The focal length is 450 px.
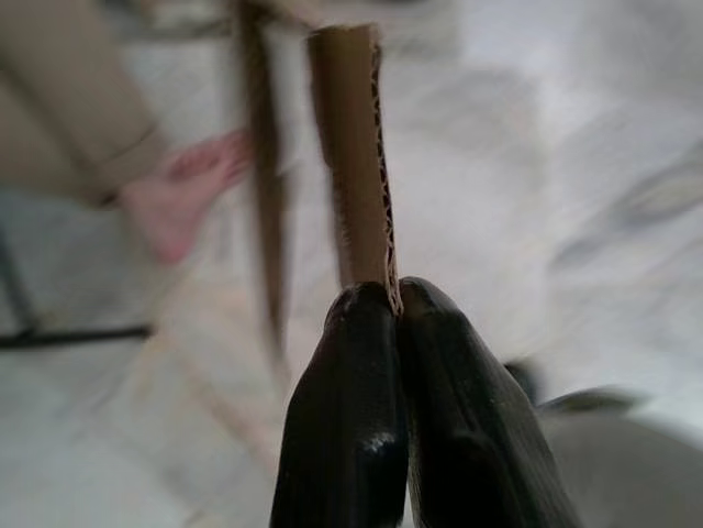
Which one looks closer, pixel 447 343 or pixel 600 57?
pixel 447 343

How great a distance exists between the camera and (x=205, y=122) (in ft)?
2.655

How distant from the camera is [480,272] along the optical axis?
2.231 ft

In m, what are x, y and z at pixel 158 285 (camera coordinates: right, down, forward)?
(-0.349, 0.040, 0.790)

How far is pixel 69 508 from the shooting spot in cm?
76.3

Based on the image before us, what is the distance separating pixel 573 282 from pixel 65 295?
868 millimetres

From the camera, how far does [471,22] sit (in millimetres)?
842

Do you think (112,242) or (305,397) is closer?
(305,397)

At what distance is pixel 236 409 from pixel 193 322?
0.164 m

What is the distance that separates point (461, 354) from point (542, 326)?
2.080 feet

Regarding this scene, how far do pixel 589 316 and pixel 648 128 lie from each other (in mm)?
388

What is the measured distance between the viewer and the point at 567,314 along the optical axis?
25.47 inches

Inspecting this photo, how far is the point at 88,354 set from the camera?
797 millimetres

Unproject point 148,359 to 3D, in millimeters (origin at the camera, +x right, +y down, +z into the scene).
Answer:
(-359, 167, 774)

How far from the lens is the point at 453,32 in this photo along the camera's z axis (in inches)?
32.98

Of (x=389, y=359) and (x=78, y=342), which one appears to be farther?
(x=78, y=342)

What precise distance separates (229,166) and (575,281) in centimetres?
57.5

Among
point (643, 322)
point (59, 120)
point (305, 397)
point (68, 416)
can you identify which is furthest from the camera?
point (68, 416)

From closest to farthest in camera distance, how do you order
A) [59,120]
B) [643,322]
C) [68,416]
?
[59,120] < [643,322] < [68,416]

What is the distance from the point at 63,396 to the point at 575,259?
89.4 cm

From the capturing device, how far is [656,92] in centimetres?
80.7

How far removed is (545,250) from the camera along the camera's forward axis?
68.8 centimetres

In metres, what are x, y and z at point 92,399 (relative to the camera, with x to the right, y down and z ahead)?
(-0.463, 0.241, 0.785)
